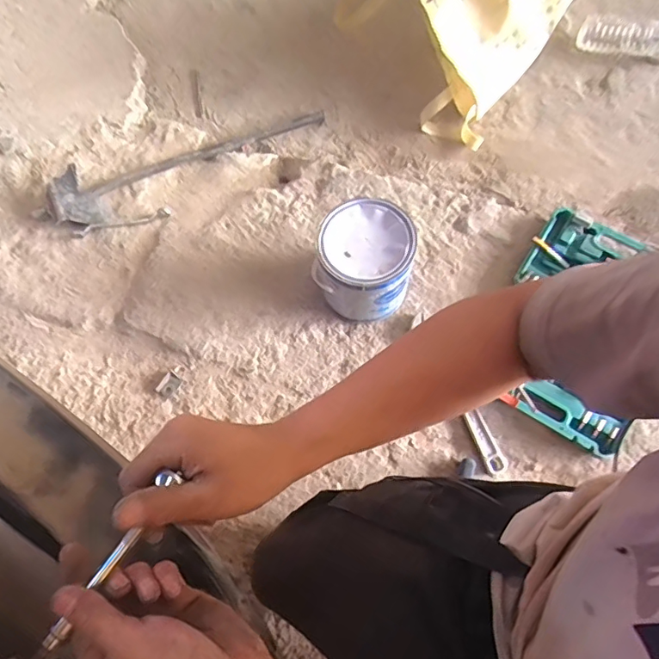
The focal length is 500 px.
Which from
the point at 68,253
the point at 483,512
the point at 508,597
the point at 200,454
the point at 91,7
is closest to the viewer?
the point at 200,454

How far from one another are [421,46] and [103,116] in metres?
0.666

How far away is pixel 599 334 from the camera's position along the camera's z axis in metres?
0.319

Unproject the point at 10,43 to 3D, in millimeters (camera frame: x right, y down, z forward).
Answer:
(-720, -642, 1131)

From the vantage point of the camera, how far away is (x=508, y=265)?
0.972 meters

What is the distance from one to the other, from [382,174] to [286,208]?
0.209 metres

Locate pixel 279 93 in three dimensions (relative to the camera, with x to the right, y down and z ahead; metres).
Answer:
(-0.115, -0.519, 1.146)

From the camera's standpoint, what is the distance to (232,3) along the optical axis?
119.1 cm

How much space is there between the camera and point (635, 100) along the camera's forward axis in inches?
42.53

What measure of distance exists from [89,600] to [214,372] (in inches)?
24.49

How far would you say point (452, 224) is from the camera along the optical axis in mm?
996

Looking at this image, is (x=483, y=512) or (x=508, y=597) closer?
(x=508, y=597)

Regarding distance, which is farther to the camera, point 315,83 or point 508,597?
point 315,83

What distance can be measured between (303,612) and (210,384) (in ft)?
1.366

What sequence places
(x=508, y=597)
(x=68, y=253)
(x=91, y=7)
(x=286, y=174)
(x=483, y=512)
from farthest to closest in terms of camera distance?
(x=91, y=7), (x=286, y=174), (x=68, y=253), (x=483, y=512), (x=508, y=597)

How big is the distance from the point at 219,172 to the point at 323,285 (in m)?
0.390

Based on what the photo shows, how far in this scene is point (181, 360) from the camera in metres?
0.901

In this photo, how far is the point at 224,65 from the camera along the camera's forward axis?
114.4 cm

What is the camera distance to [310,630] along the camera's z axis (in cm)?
61.0

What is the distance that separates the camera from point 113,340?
91.9 centimetres

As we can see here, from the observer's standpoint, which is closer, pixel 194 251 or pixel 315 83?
pixel 194 251

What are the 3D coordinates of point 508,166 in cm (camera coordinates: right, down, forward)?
(35.5, -32.4, 106.6)

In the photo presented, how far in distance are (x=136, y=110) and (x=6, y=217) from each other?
0.354m
